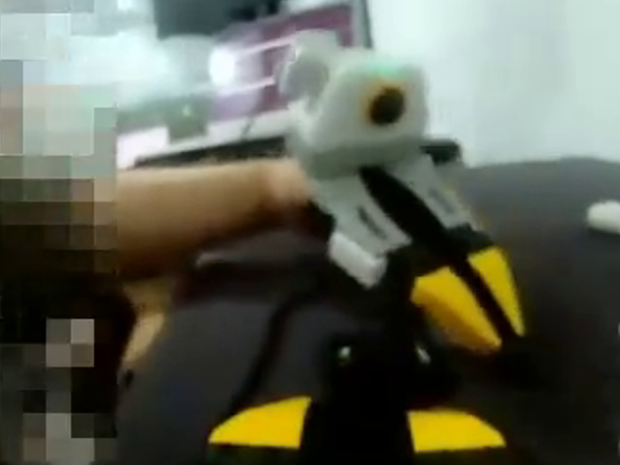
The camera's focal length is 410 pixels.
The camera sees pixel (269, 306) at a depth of 25.4 cm.
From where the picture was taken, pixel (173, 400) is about 16.6 cm away.
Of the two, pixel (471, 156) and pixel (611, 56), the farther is pixel (471, 156).
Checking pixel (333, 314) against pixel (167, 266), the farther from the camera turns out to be pixel (167, 266).
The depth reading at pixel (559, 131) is 75.0 cm.
